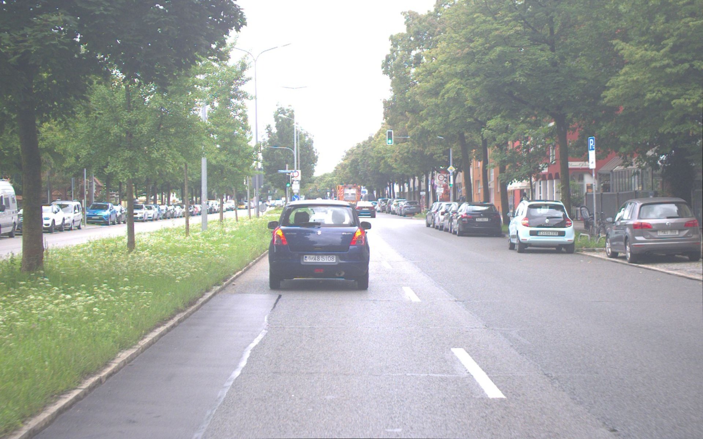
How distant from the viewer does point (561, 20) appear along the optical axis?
4394cm

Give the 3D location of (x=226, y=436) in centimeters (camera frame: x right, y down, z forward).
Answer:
(-77, 138, 787)

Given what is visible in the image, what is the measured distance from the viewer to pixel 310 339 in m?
13.4

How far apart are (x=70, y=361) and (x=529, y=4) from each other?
3524 cm

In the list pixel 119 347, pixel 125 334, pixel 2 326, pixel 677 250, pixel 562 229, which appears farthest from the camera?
pixel 562 229

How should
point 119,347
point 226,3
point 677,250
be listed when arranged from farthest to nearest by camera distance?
point 677,250, point 226,3, point 119,347

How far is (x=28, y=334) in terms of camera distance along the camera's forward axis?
425 inches

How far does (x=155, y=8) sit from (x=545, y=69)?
28622 millimetres

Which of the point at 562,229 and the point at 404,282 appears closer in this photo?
the point at 404,282

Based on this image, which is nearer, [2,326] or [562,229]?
[2,326]

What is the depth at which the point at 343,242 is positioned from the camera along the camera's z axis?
1992 cm

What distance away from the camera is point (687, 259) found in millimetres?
30614

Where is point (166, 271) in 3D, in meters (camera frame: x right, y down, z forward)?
(-2.65, 0.82, 18.22)

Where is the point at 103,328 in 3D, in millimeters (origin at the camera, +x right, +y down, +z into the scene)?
(-2296, 1052, 11742)

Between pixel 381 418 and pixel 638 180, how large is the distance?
57.0 metres

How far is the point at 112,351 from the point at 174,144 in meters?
15.2

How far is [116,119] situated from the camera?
84.2ft

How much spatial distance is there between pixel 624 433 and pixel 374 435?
1.63 m

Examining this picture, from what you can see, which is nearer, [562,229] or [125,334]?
[125,334]

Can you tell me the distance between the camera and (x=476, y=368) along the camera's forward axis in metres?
11.1

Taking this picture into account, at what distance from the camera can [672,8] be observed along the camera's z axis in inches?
1561

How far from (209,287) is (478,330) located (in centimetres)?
478

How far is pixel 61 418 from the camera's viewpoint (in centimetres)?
825
